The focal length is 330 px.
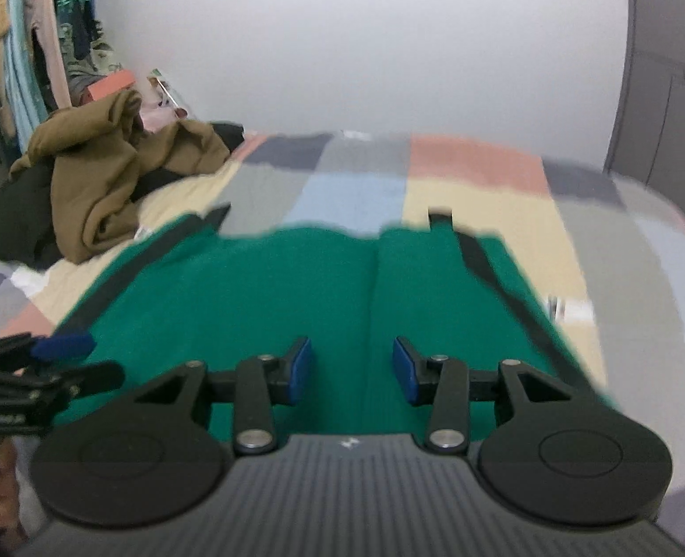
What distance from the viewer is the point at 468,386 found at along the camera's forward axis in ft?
0.254

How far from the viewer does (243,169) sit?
551 millimetres

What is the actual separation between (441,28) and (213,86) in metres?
1.190

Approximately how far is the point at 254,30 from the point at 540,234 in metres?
1.570

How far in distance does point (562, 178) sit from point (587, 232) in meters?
0.137

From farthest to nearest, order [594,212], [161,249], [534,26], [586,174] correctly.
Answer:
[534,26] > [586,174] > [594,212] > [161,249]

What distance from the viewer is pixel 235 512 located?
40mm

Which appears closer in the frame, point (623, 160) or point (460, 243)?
point (460, 243)

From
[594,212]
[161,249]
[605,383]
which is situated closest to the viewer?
[605,383]

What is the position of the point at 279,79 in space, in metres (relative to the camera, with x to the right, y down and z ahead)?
(-0.319, -0.974, 1.384)

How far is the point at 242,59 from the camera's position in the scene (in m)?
1.321

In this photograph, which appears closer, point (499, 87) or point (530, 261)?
point (530, 261)

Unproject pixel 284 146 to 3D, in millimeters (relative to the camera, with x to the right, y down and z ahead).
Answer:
(-113, -254, 593)

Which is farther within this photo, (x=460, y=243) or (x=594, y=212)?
(x=594, y=212)

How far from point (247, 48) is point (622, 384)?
70.29 inches

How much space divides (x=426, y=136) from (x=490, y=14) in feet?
3.686

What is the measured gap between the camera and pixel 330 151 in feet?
1.841

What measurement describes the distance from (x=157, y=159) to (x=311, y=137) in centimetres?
30.7

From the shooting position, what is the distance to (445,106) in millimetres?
1347

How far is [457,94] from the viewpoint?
1290 mm

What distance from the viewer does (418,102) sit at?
53.73 inches

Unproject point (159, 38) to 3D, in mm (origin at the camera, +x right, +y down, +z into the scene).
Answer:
(-1030, -1305, 1242)

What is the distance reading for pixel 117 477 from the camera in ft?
0.133
